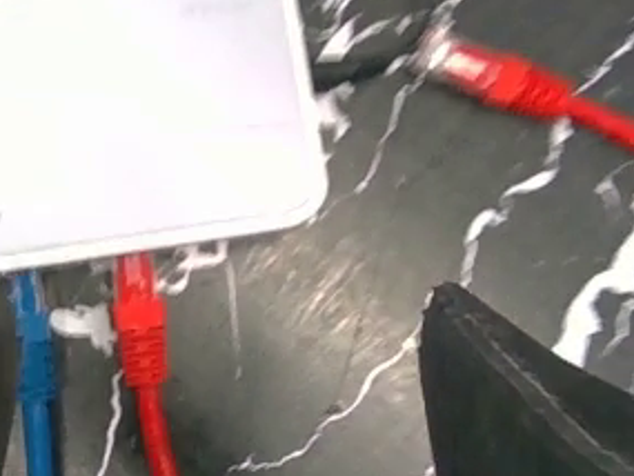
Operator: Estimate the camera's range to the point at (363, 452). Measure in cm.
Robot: About 26.2 centimeters from the camera.
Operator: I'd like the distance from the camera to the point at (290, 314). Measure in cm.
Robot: About 26.2 centimeters.
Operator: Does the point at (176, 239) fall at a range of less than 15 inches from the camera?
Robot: Yes
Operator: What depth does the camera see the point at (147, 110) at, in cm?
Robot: I'd estimate 23.8 centimeters.
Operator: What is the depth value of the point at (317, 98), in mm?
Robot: The camera is 269 millimeters from the point at (317, 98).
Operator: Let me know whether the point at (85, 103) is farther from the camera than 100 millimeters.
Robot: Yes
